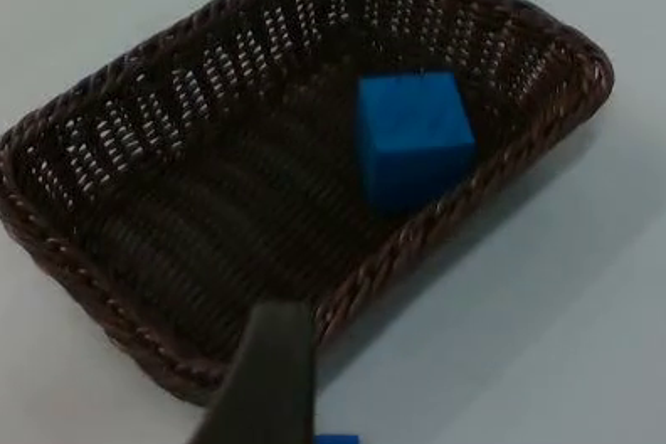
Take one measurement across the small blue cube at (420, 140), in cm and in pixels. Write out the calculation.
Physical span ≈ 5.9 cm
Opposite edges: (358, 147), (473, 136)
Apparent span = √((473 - 358)² + (147 - 136)²) = 116 px
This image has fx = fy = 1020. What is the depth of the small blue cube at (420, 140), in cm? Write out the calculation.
Distance from the camera = focal length × physical span / apparent span = 1020 × 5.9 / 116 = 51.9 cm
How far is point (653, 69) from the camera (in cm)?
62.9
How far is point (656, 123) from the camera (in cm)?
59.6
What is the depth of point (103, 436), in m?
0.461
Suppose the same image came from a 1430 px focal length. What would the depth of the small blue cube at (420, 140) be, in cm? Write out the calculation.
Distance from the camera = focal length × physical span / apparent span = 1430 × 5.9 / 116 = 72.7 cm
